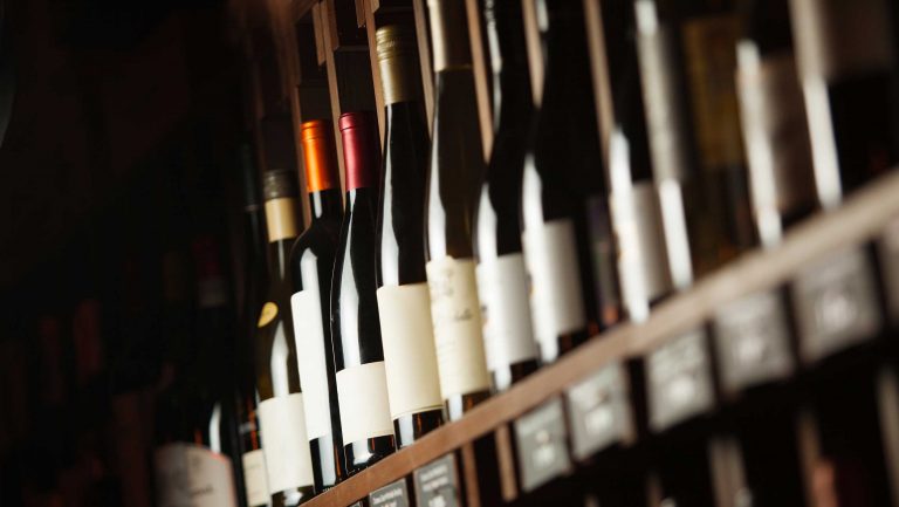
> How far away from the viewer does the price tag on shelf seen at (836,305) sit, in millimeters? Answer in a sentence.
The estimated depth of the price tag on shelf seen at (836,305) from the camera is 1214mm.
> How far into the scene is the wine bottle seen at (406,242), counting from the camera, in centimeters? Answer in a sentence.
The camera is separated from the wine bottle seen at (406,242) by 175.6cm.
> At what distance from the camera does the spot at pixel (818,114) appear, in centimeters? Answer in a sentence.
Along the camera's viewing axis, the spot at pixel (818,114) is 127.8cm out.
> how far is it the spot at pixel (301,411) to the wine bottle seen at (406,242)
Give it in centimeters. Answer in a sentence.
The direct distance between the spot at pixel (301,411) and the wine bottle seen at (406,242) works out to 21.9cm.
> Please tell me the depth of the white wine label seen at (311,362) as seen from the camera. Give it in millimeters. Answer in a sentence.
From the viewpoint of this photo, the white wine label seen at (311,362) is 1834mm away.
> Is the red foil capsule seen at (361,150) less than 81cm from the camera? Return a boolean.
False
